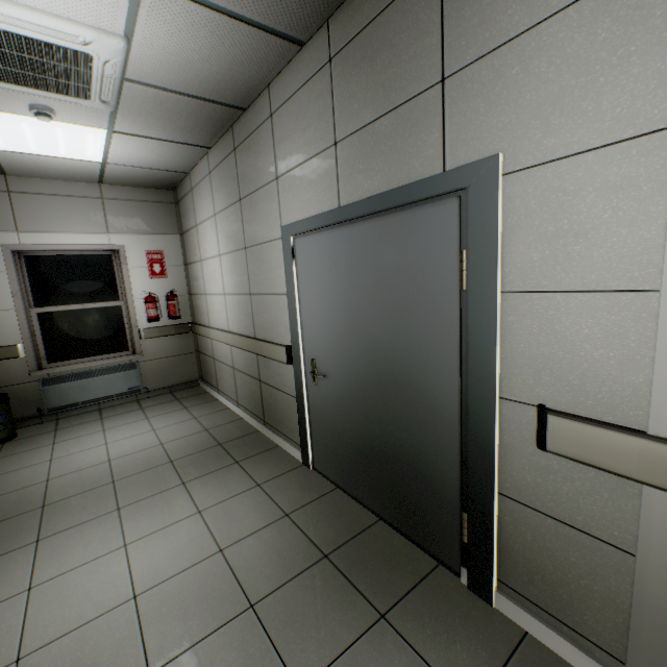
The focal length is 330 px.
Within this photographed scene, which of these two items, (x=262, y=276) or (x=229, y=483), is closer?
(x=229, y=483)

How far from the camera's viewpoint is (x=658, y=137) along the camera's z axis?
1022 millimetres

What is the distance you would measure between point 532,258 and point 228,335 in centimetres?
362

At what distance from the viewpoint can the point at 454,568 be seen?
1905 millimetres

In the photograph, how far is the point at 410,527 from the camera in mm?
2150

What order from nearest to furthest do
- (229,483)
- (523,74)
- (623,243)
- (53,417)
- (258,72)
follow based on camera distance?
(623,243) → (523,74) → (258,72) → (229,483) → (53,417)

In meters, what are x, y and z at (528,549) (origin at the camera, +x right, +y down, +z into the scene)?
(0.91, 1.01, 1.56)

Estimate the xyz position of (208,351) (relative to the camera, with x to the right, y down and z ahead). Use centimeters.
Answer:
(-196, 29, 524)

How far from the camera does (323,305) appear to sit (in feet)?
8.32

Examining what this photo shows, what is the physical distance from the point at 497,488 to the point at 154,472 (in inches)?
120

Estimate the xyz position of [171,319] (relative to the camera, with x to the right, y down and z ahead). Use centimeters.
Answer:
(-263, -23, 540)

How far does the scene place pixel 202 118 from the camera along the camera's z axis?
3.13m

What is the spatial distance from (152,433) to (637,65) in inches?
192

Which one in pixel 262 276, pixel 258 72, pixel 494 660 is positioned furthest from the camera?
pixel 262 276

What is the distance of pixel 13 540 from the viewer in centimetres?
245

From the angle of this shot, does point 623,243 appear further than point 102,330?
No

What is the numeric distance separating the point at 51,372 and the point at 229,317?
272cm

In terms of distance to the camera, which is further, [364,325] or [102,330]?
[102,330]

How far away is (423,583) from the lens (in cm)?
189

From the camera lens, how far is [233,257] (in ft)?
12.6

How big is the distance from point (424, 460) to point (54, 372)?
5279 mm

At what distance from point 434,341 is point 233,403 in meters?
3.57

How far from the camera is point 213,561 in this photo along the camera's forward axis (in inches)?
84.2
